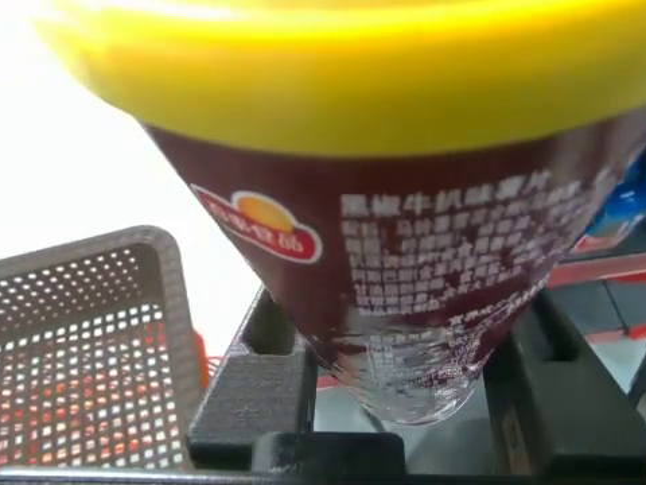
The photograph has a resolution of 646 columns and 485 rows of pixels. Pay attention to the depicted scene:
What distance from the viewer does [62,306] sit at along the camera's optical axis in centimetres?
41.3

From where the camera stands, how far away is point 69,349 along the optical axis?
0.413 m

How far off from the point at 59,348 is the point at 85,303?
45 millimetres

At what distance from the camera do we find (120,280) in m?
0.410

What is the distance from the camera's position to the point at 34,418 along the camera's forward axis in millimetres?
384

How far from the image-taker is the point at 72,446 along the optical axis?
373mm

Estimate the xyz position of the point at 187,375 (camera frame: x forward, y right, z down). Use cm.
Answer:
(32.9, -9.8, 9.7)

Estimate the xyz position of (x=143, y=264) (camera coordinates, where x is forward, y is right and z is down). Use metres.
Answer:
(0.402, -0.158, 0.020)

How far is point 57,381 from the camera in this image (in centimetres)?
39.9

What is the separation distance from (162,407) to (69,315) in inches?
4.89

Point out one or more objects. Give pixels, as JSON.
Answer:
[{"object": "can", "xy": [440, 268]}]

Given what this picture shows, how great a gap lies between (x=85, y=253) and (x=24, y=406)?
140 millimetres

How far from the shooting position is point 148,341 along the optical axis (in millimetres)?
418

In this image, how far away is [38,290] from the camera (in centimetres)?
39.6

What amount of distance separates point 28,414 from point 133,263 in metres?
0.151
